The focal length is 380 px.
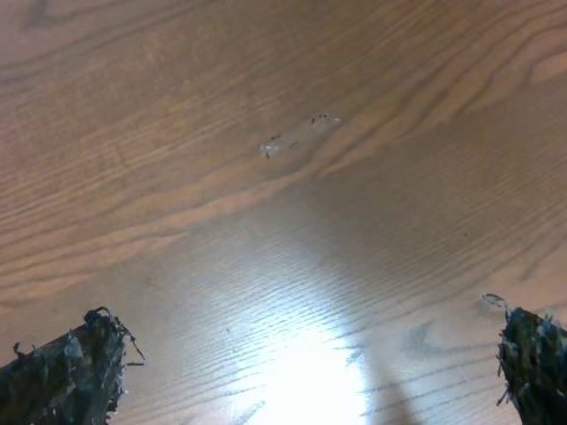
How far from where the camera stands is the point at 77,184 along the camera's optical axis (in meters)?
0.387

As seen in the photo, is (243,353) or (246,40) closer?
(246,40)

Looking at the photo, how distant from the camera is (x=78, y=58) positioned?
0.372 metres

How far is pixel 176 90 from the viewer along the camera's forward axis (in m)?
0.371

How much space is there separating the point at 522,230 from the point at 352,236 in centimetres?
17.0

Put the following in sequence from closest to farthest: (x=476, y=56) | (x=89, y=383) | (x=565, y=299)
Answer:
1. (x=89, y=383)
2. (x=476, y=56)
3. (x=565, y=299)

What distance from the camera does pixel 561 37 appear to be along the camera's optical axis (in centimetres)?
34.7

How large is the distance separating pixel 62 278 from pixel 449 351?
40.5 centimetres

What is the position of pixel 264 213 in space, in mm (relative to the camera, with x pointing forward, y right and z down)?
(381, -19, 1)

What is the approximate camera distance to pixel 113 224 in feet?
1.279

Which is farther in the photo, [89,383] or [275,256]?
[275,256]

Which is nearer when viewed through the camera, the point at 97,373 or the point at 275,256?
the point at 97,373

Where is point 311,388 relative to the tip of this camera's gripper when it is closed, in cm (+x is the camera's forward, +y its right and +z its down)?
(30.6, 2.5, 15.1)

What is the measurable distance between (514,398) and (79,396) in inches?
3.90

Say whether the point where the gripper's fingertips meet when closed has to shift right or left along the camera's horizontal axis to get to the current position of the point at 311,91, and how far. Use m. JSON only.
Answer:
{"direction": "right", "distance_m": 0.022}

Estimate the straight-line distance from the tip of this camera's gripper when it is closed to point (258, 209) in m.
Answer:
0.290

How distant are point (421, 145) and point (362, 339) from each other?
0.204 metres

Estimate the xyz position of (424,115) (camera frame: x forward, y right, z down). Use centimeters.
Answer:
(36.2, 13.6, -9.4)

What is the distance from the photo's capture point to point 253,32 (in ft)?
1.184

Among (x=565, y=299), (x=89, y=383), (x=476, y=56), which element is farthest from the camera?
(x=565, y=299)

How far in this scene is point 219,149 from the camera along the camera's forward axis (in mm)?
376

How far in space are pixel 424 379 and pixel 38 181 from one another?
441 mm

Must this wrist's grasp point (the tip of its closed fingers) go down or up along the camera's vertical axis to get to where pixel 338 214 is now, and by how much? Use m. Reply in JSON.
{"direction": "up", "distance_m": 0.033}

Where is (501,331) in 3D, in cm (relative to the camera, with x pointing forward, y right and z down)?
(38.3, 22.5, 12.3)

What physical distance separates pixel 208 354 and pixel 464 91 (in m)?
0.367

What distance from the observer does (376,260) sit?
0.381 meters

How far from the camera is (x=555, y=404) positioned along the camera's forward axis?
0.077 metres
